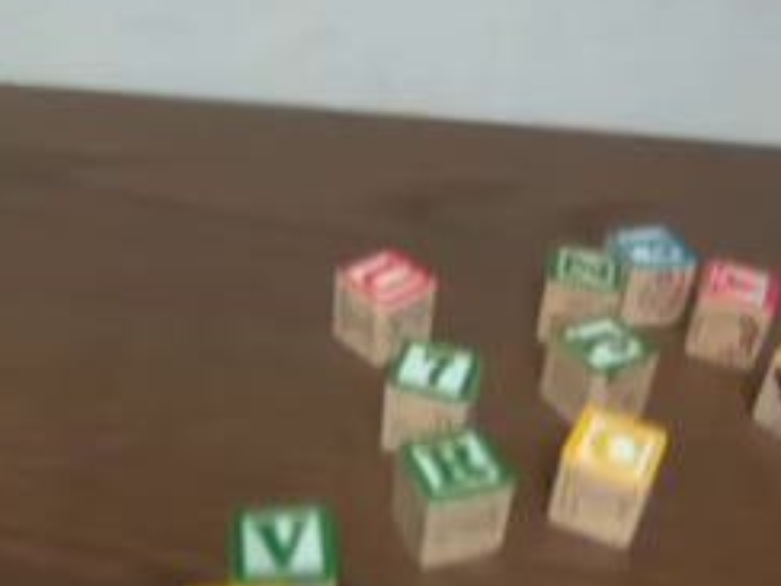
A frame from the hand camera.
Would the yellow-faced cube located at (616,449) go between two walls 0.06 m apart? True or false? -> true
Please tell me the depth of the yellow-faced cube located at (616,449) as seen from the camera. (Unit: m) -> I'd say 0.347 m.
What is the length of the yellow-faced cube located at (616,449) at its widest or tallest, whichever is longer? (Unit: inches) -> It's 1.7 in long.
